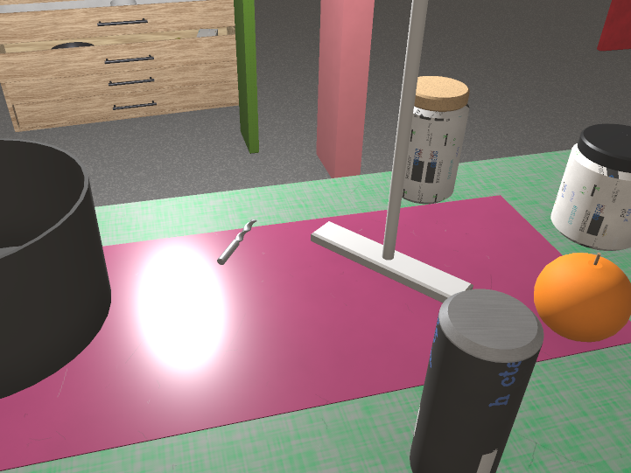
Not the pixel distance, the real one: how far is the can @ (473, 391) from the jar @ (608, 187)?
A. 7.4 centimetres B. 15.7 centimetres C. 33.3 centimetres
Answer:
C.
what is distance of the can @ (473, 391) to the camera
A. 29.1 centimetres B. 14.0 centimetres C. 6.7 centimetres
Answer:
A.
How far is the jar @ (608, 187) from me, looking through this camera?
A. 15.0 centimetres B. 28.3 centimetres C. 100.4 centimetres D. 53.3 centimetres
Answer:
D.
